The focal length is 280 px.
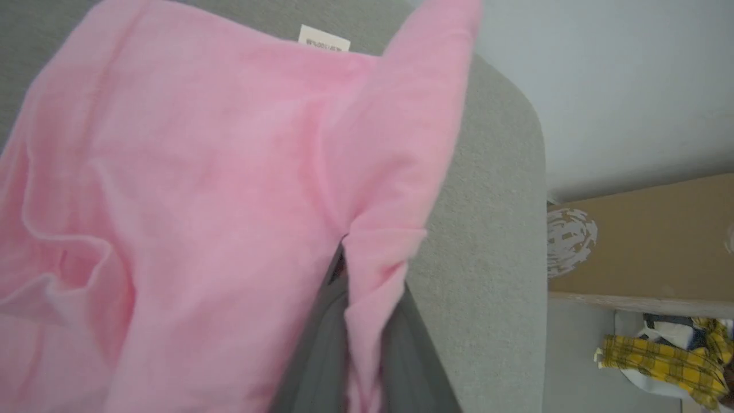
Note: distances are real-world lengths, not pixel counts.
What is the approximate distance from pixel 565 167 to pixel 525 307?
1.861 ft

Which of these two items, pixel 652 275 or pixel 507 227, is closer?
pixel 507 227

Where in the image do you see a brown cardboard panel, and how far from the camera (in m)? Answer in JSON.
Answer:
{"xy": [642, 241], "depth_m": 0.577}

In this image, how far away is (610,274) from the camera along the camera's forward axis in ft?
2.011

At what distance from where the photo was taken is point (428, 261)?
213mm

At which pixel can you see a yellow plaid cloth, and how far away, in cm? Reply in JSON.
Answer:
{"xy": [666, 355], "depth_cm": 79.2}

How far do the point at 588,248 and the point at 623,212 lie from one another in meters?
0.109

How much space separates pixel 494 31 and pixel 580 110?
24.2 cm

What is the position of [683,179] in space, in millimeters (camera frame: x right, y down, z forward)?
(693, -56, 587)

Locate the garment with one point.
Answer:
[172, 201]

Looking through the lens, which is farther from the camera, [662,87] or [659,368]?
[659,368]

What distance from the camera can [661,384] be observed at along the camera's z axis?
2.918ft

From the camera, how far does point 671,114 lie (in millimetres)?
467

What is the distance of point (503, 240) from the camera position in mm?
262

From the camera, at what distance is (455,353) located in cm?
20.9

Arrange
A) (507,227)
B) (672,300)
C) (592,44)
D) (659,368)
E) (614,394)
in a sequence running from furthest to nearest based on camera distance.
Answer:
(614,394)
(659,368)
(672,300)
(592,44)
(507,227)

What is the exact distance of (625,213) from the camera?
62.0 centimetres

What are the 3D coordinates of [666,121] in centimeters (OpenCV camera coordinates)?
(53.6, -14.8, 48.3)

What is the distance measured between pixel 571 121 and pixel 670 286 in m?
0.369

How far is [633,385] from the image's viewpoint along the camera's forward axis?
0.993 meters
